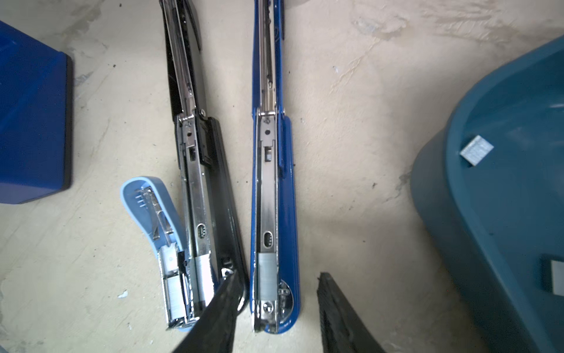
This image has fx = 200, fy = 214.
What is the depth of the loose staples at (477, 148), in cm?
13.6
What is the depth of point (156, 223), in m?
0.153
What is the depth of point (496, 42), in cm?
15.9
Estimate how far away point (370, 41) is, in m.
0.176
